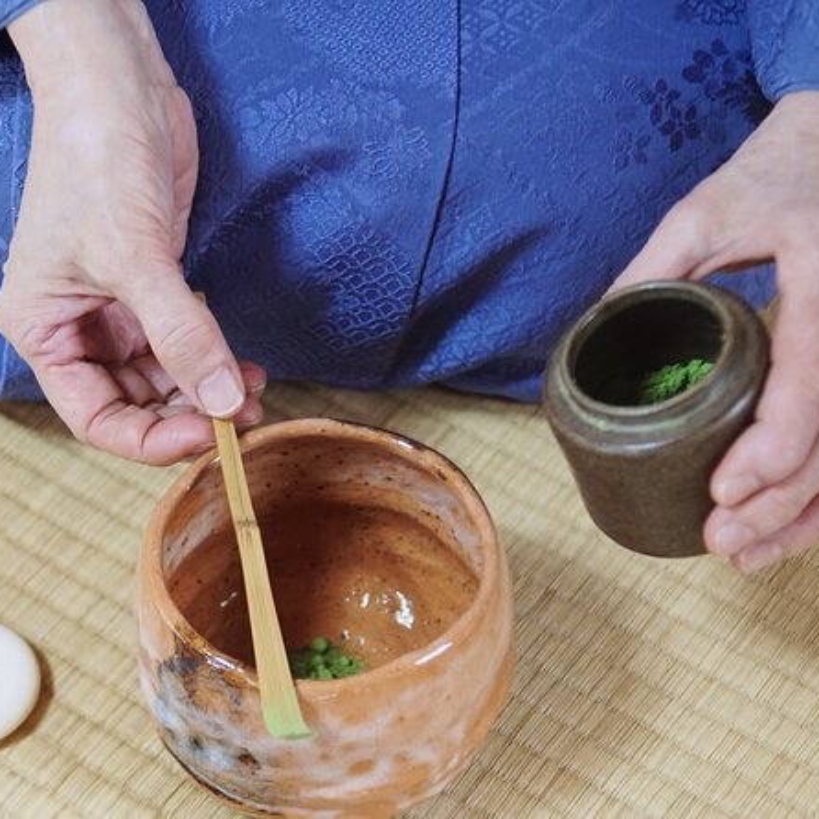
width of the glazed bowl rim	11.7cm
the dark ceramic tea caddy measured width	6.2cm
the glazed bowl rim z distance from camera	88.2cm
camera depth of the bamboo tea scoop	83.0cm
